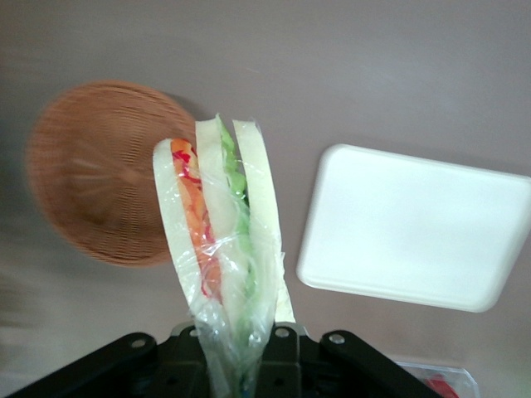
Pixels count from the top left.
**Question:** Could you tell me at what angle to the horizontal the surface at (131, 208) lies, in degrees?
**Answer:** 3°

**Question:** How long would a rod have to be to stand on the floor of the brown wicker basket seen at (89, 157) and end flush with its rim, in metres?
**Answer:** 0.042 m

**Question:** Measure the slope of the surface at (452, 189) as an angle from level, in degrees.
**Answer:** 0°

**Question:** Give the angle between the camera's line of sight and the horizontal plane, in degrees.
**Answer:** 73°

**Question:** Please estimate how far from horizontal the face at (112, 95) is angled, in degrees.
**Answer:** 45°

